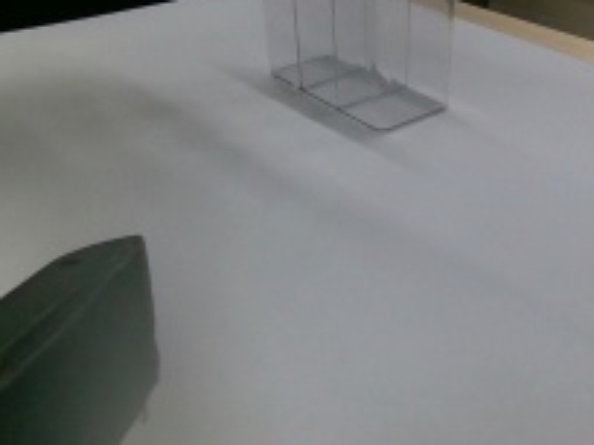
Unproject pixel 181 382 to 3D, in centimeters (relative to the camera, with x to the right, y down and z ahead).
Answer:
(-3.9, 5.6, 23.0)

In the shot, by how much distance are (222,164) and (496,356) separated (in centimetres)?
19.2

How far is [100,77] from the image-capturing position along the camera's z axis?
47.6 cm

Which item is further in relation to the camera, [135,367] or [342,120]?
[342,120]

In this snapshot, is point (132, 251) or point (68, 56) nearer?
point (132, 251)

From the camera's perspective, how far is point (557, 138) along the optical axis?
352 millimetres

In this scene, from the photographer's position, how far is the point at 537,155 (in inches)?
13.29

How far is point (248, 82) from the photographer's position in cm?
45.0

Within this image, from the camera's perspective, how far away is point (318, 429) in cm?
20.6

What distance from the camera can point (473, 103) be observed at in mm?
399

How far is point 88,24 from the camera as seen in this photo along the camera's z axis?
58.2 centimetres

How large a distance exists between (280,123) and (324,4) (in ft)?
0.248

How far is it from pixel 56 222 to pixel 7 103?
0.538 feet

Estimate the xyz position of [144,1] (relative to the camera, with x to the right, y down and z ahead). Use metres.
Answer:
(-0.195, -0.290, 0.867)

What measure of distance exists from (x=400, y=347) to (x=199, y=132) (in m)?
0.212

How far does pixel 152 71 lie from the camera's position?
480 millimetres

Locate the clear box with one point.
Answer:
(362, 24)

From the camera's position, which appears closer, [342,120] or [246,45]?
[342,120]
